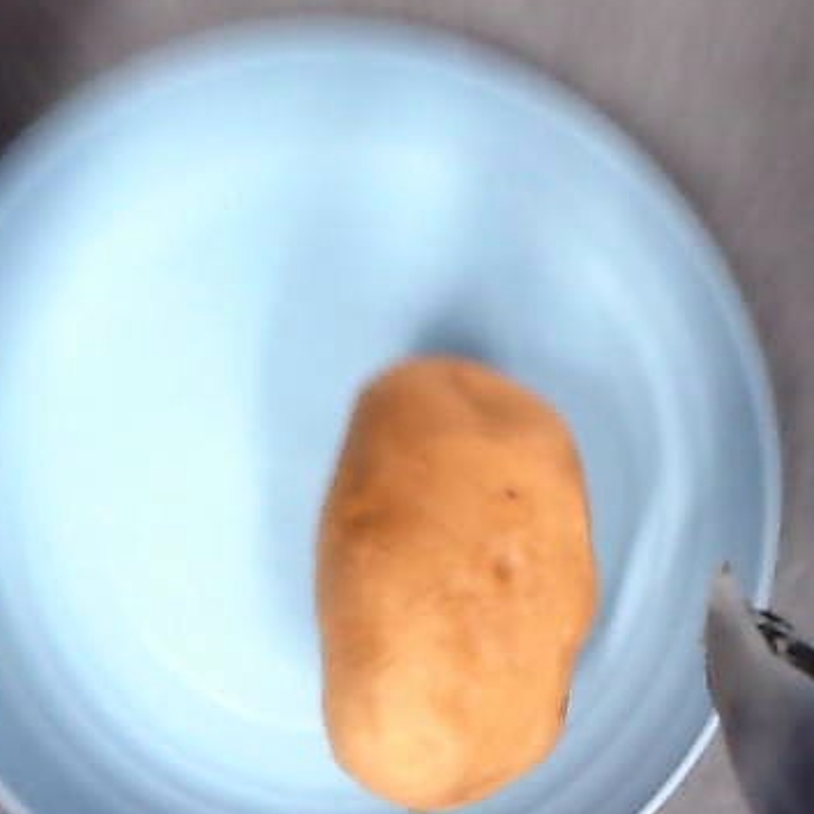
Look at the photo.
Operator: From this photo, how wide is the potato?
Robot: Something like 5.7 cm.
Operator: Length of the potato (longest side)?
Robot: I'd guess 9.1 cm.
